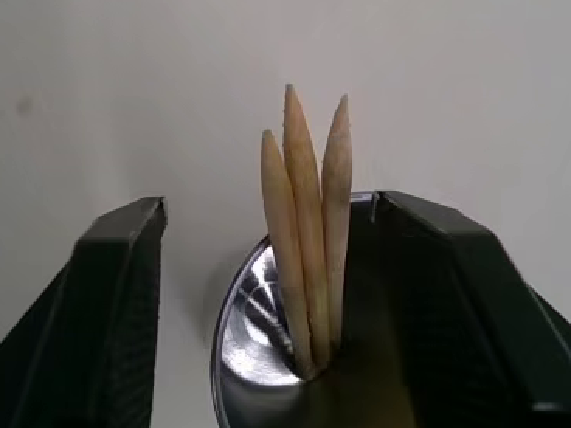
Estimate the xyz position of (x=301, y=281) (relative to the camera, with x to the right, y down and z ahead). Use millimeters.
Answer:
(3, 15, 137)

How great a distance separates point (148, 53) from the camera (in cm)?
20.5

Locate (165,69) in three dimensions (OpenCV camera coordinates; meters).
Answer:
(-0.042, -0.050, 0.206)

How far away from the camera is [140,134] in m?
0.203

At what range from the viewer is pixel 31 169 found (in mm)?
195

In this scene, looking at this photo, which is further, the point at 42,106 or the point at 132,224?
the point at 42,106

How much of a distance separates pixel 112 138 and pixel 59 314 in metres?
0.144

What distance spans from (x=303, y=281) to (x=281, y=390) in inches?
1.61

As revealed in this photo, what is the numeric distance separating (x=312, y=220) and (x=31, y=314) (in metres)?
0.063

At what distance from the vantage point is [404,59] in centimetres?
22.7

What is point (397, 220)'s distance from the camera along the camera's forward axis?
3.50 inches

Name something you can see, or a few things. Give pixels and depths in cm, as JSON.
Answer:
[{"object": "wooden skewer", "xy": [300, 211], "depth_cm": 12.6}]

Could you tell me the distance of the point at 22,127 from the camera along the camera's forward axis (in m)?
0.195

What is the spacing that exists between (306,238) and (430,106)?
0.119 meters

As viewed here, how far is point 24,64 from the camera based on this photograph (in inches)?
7.70

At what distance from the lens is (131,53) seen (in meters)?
0.204
